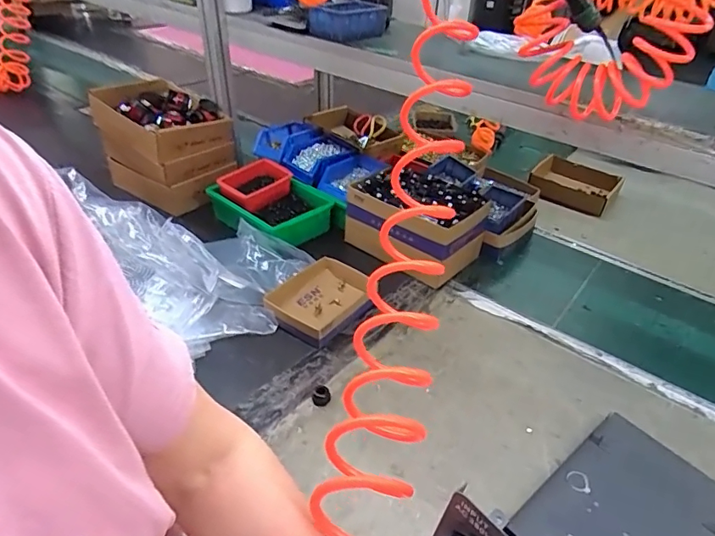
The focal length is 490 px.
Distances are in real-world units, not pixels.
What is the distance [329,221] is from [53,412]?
889 millimetres

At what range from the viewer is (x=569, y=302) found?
914mm

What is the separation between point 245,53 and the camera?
1.979 m

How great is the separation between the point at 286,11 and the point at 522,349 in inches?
30.71

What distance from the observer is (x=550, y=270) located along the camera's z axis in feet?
3.322

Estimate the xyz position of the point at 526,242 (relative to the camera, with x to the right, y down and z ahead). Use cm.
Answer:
(38.5, -5.7, 107.7)

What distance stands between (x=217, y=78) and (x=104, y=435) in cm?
100.7

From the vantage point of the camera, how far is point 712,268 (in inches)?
39.06

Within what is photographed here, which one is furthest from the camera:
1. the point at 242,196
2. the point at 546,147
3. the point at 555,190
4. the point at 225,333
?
the point at 546,147

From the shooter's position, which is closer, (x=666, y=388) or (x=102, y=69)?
(x=666, y=388)

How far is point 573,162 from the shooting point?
1399mm

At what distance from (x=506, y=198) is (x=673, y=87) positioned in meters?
0.394

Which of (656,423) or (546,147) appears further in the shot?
(546,147)

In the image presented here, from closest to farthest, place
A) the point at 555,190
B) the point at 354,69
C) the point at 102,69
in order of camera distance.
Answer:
the point at 354,69, the point at 555,190, the point at 102,69

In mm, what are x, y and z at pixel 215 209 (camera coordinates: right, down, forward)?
(-318, -134, 1136)

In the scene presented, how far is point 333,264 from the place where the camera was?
0.957 meters

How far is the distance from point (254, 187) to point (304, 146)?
0.185 metres

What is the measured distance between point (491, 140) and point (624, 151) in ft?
2.312

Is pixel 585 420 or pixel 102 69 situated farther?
pixel 102 69

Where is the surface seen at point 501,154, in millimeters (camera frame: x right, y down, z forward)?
(478, -374, 1571)

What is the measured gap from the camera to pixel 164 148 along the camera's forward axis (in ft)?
3.429

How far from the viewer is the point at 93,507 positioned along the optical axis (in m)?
0.243

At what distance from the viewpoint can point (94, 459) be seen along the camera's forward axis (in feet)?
0.804
